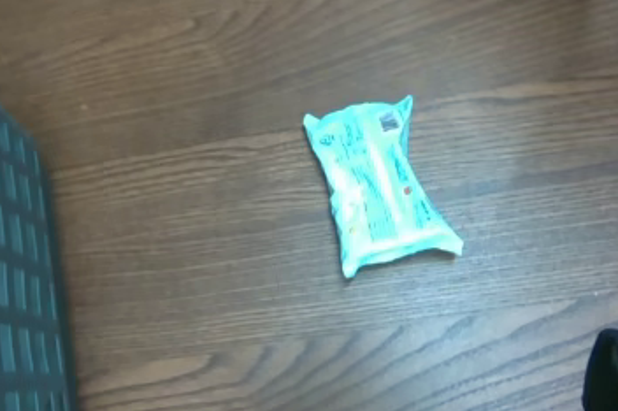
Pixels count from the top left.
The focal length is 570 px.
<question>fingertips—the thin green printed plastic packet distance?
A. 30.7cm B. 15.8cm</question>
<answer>A</answer>
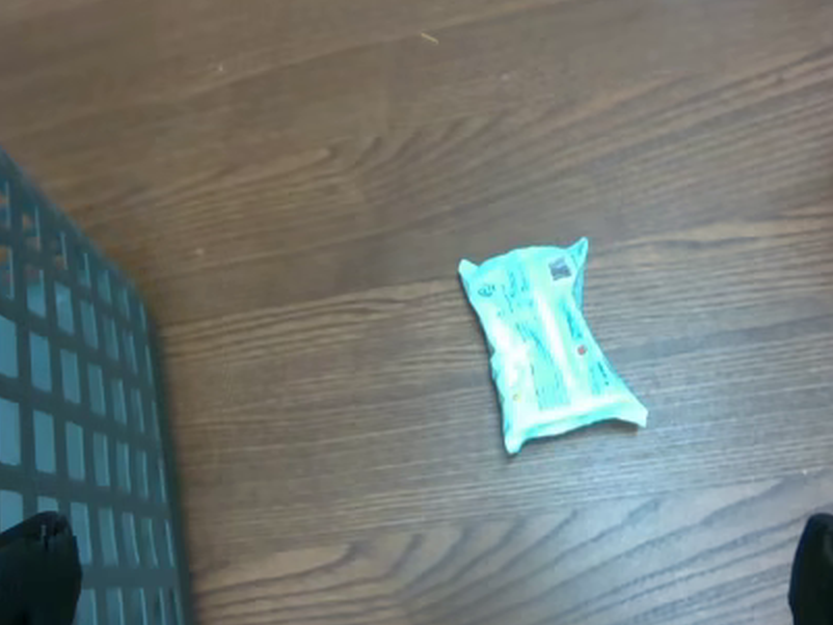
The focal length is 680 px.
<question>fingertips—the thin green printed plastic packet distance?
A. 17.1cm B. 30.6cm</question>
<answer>B</answer>
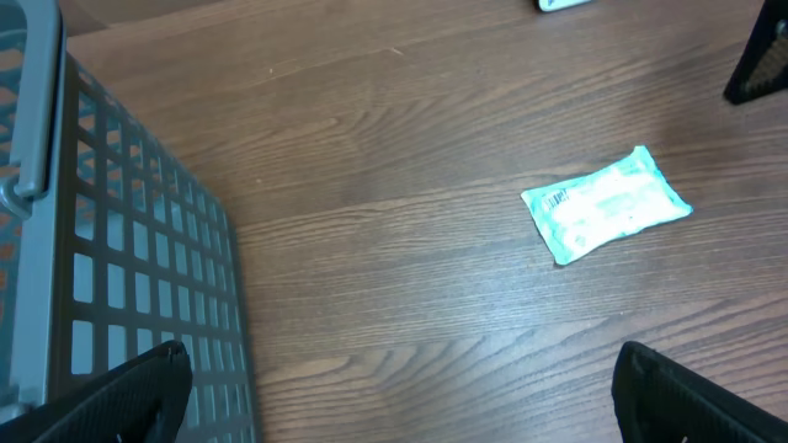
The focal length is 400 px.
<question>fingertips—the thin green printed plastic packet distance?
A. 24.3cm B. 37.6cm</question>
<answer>B</answer>
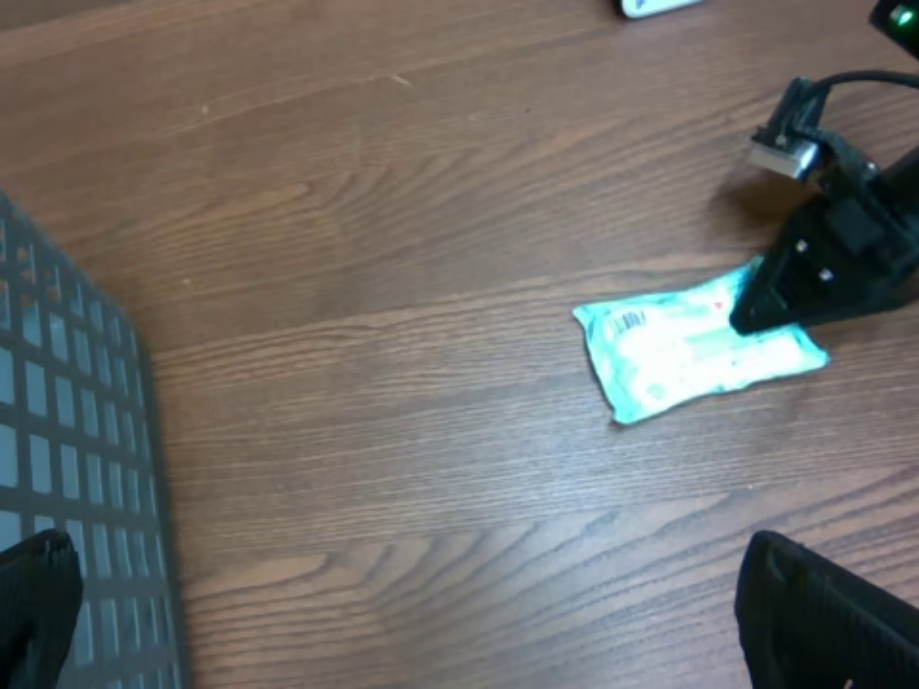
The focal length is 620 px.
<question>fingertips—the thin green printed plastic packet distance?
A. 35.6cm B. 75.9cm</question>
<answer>A</answer>
